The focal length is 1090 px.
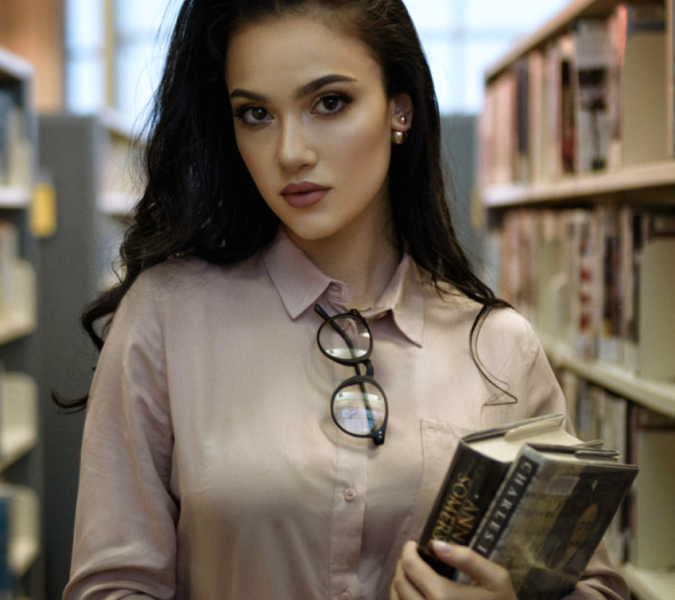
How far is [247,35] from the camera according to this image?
3.88 ft

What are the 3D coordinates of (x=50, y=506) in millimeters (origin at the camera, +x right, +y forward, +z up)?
(-1106, 4179, -796)

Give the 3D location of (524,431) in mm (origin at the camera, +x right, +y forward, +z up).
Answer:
(171, 1000, -121)

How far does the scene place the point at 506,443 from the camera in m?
0.98

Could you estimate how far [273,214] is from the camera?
1305mm

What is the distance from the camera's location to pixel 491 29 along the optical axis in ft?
21.2

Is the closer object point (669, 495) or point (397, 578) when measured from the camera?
point (397, 578)

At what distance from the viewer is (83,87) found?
8.41m

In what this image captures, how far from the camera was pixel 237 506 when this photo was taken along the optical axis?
1109mm

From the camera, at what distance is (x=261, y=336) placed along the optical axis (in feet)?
3.90

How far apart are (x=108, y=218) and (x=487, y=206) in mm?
1882

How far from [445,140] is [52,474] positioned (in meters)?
3.15

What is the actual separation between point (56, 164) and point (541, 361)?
342 cm

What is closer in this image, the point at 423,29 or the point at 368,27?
the point at 368,27

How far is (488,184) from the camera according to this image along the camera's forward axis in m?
3.62

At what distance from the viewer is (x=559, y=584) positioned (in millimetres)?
1123

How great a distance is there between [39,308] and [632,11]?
286cm

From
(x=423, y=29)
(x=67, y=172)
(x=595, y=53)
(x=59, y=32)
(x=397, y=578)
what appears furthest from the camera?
(x=59, y=32)

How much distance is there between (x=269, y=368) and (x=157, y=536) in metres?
0.21

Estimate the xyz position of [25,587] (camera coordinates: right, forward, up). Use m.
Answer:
(-0.94, 3.25, -0.87)

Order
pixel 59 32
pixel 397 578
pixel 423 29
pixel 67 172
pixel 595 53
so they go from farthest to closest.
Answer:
pixel 59 32, pixel 423 29, pixel 67 172, pixel 595 53, pixel 397 578

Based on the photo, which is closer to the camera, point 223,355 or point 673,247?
point 223,355

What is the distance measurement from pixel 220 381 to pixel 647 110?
1211mm
